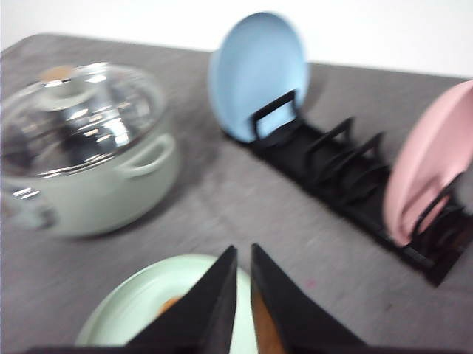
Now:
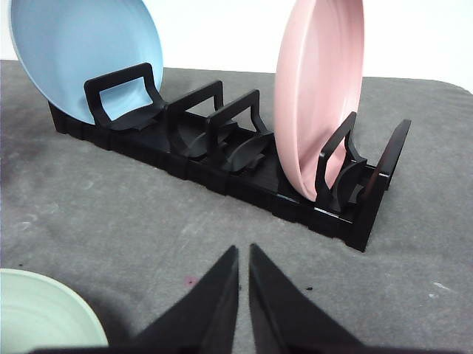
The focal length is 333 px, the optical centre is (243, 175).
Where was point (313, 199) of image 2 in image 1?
[406, 241]
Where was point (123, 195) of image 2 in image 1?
[270, 204]
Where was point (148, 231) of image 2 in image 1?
[286, 238]
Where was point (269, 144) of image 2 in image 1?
[384, 174]
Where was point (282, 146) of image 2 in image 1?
[388, 216]
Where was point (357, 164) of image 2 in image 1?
[453, 212]
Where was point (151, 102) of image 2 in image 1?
[293, 118]
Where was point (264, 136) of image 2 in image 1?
[381, 168]
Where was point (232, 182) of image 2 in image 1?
[347, 211]
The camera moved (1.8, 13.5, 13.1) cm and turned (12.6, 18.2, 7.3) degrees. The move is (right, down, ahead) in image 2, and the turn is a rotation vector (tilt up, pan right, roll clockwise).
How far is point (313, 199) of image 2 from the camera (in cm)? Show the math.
In image 1: (406, 241)
Lens distortion: small
With the camera's turn undone = (406, 241) rotated by (-12.6, -18.2, -7.3) degrees = (306, 297)
Parallax in y = 297 - 199 = 98 px
Pixels from centre = 297 - 175 = 122 px
Depth = (focal length × move down - pixels from centre × move ahead) / parallax = (333 × 13.5 - 122 × 13.1) / 98 = (4495.5 - 1598.2) / 98 = 2897.3 / 98 = 29.6 cm
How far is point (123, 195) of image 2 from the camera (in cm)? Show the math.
In image 1: (270, 204)
Lens distortion: small
With the camera's turn undone = (270, 204) rotated by (-12.6, -18.2, -7.3) degrees = (170, 286)
Parallax in y = 286 - 195 = 91 px
Pixels from centre = 286 - 175 = 111 px
Depth = (focal length × move down - pixels from centre × move ahead) / parallax = (333 × 13.5 - 111 × 13.1) / 91 = (4495.5 - 1454.1) / 91 = 3041.4 / 91 = 33.4 cm
